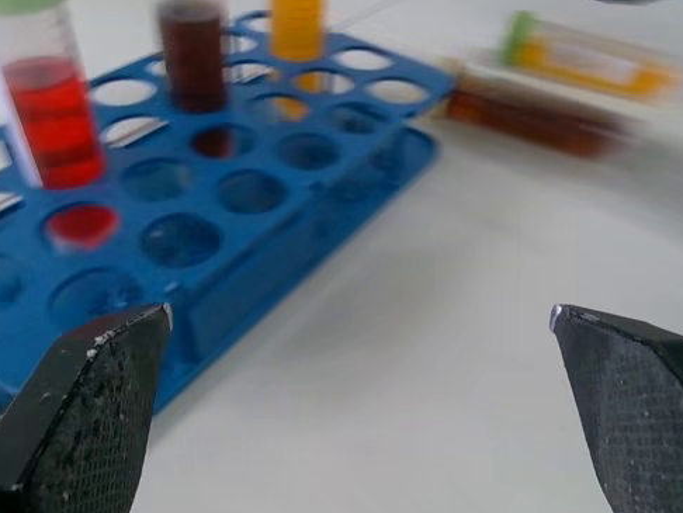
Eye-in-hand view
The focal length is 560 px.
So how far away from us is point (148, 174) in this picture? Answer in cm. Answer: 22.2 centimetres
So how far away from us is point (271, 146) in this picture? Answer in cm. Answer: 23.3 centimetres
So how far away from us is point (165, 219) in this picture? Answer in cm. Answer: 19.8 centimetres
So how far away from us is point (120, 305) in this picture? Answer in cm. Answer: 18.2 centimetres
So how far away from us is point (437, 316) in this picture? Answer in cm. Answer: 22.9 centimetres
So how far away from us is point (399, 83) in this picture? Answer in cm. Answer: 31.5 centimetres
